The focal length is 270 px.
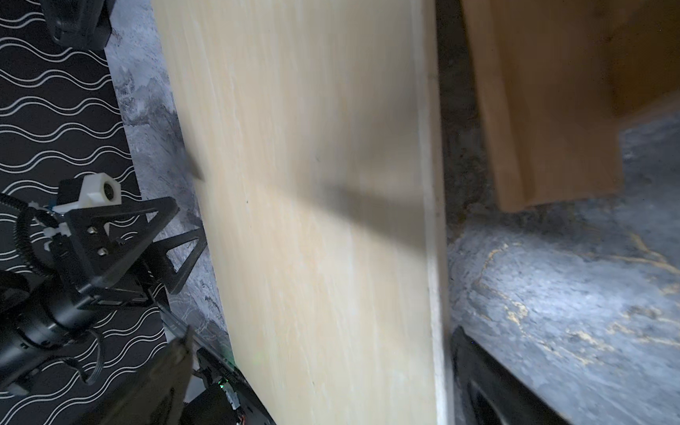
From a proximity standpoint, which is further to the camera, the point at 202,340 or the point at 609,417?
the point at 202,340

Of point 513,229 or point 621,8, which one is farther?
point 513,229

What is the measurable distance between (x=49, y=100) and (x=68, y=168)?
10.6 cm

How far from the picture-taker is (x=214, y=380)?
0.383 m

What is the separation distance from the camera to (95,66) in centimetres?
44.4

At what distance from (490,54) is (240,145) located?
150 mm

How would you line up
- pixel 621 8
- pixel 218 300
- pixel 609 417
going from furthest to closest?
pixel 218 300 > pixel 609 417 > pixel 621 8

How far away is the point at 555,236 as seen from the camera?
121 mm

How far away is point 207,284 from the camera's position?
0.363m

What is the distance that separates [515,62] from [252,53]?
4.96 inches

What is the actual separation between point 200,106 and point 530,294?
251 mm

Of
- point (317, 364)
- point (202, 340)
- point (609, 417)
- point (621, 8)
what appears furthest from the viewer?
point (202, 340)

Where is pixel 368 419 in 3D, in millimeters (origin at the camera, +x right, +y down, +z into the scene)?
(15, 105, 149)

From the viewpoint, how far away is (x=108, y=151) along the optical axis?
46.6 centimetres

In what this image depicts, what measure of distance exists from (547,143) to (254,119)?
0.476 ft

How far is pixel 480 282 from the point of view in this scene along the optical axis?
14.4 cm

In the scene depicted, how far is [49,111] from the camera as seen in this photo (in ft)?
1.329

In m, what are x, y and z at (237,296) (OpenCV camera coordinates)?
(-0.102, 0.076, 0.257)

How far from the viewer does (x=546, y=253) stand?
0.409 ft

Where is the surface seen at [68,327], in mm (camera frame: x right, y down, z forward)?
(-238, 94, 220)

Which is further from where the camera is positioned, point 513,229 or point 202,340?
point 202,340

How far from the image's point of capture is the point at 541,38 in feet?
0.345

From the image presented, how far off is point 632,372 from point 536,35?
0.132 m
